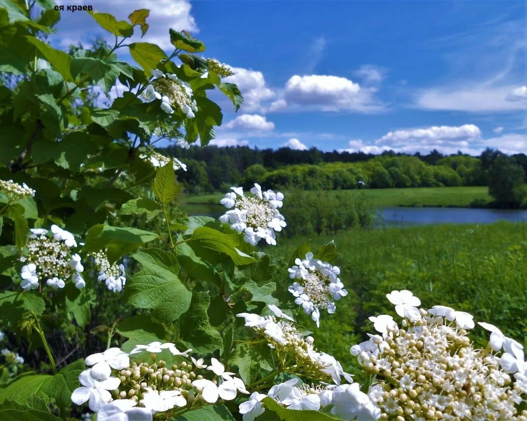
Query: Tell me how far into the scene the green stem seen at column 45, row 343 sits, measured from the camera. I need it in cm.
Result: 53.1
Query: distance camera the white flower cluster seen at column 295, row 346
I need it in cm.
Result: 41.7
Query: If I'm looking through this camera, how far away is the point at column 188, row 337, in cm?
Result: 47.1
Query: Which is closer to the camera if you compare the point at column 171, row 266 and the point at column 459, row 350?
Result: point at column 459, row 350
